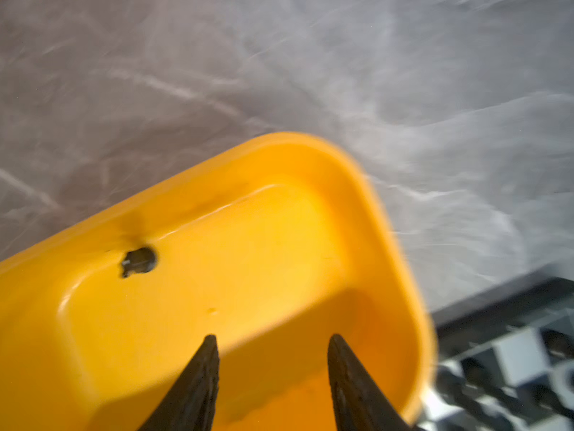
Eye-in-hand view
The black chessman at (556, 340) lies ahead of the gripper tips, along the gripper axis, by six centimetres.
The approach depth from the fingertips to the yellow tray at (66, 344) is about six centimetres.
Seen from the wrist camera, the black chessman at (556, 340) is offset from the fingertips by twenty-one centimetres right.
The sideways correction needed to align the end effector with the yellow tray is fifteen centimetres left.
